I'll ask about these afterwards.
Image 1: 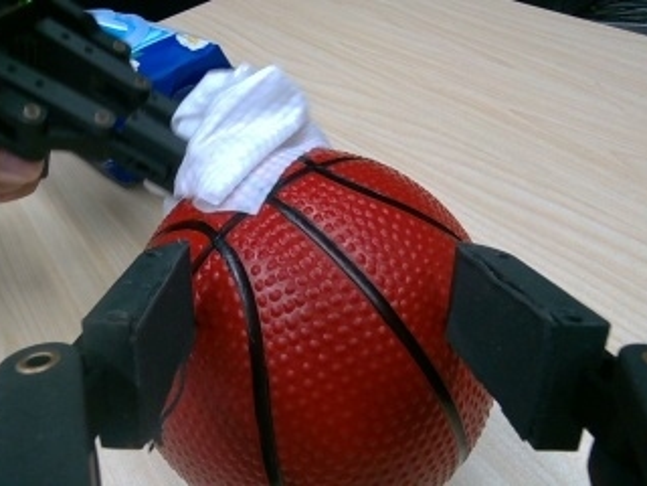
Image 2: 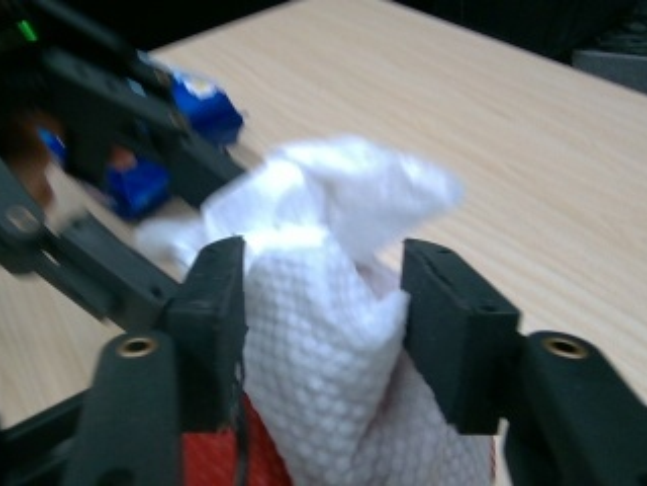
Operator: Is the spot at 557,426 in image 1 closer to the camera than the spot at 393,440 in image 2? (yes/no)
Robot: Yes
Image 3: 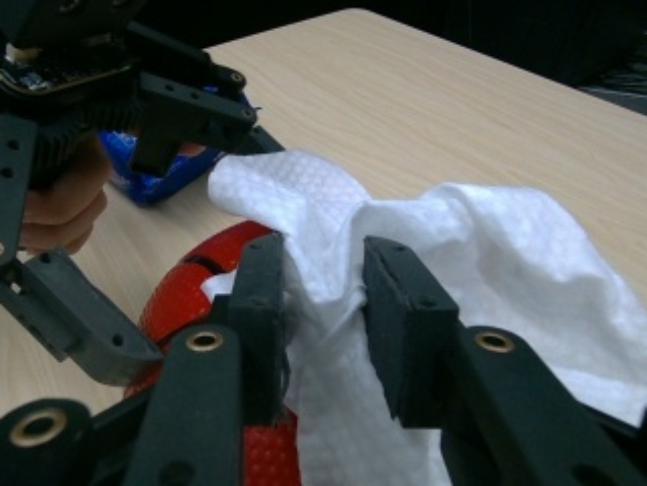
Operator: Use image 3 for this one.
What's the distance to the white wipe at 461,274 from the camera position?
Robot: About 11.7 cm
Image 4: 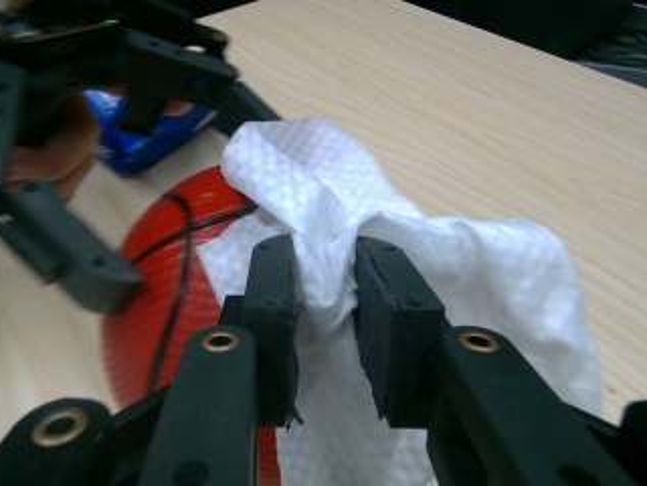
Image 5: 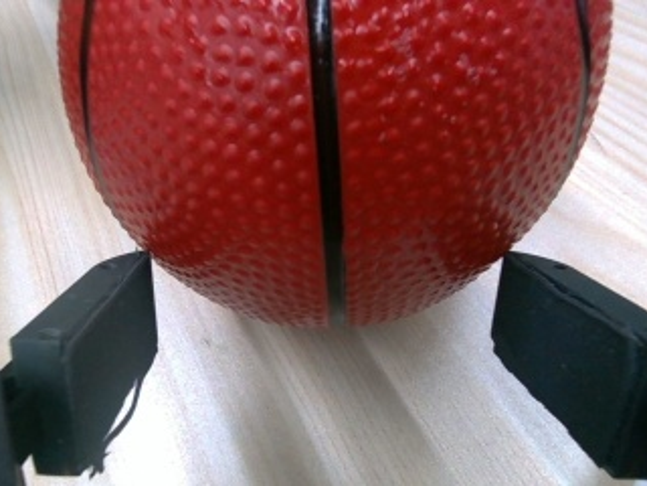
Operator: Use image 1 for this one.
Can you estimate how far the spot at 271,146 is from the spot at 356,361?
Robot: About 7.8 cm
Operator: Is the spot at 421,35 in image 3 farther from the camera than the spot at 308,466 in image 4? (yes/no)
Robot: Yes
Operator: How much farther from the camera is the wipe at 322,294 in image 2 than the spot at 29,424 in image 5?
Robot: 3.7 cm
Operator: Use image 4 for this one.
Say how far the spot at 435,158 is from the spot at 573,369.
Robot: About 25.0 cm
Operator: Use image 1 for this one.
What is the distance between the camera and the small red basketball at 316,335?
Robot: About 8.8 cm
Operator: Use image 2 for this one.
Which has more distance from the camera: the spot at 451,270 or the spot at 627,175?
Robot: The spot at 627,175
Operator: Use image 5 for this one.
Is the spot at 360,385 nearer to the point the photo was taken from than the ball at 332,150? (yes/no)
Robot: No
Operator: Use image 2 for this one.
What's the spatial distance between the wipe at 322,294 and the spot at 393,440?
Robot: About 3.5 cm
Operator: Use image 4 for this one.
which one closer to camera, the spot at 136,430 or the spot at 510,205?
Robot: The spot at 136,430
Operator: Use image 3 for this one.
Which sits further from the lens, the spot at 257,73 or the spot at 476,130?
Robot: The spot at 257,73
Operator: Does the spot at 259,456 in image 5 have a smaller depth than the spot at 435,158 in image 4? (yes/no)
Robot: Yes
